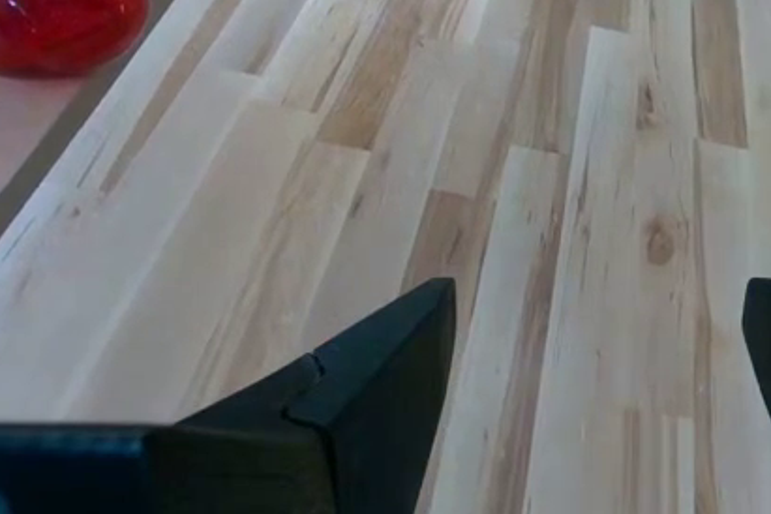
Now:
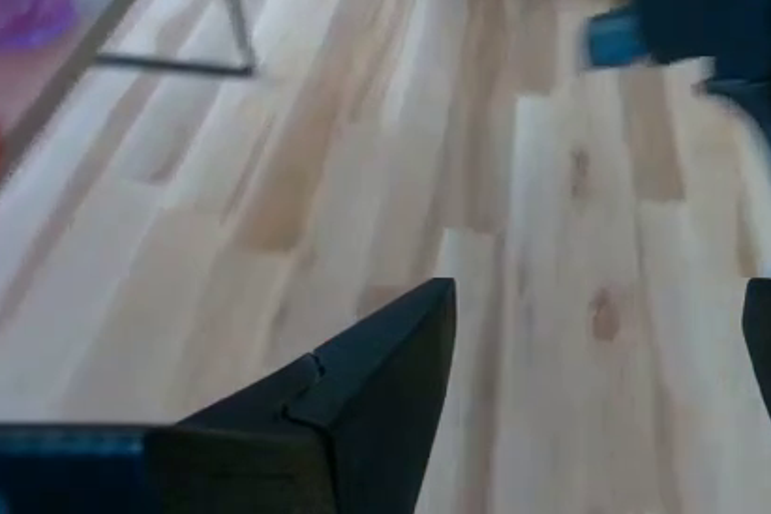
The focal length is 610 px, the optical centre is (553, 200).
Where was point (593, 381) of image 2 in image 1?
[642, 301]
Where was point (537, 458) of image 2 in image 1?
[583, 361]
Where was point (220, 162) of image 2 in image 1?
[307, 61]
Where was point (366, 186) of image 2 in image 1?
[441, 98]
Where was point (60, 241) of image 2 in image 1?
[164, 116]
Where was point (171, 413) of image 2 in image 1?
[257, 278]
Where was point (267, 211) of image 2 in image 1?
[348, 110]
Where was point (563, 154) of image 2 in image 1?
[631, 89]
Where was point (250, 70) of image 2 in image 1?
out of view
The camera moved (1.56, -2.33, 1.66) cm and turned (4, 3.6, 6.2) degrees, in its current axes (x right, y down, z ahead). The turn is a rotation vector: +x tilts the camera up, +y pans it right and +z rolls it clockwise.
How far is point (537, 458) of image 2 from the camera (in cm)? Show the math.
Same point in image 1: (583, 361)
Lens distortion: small
Without the rotation = (583, 361) rotated by (-4, -3.6, -6.2) degrees = (565, 405)
Shift in y = 405 - 458 = -53 px
Pixels from centre = 405 - 200 = 205 px
Depth = (focal length * move down - pixels from centre * move ahead) / shift = (610 * (-2.33) - 205 * 1.66) / (-53) = (-1421.3 - 340.3) / (-53) = -1761.6 / (-53) = 33.2 cm
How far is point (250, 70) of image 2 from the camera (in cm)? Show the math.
Same point in image 1: out of view, so can't triangulate
Depth by eye ≈ 47.2 cm
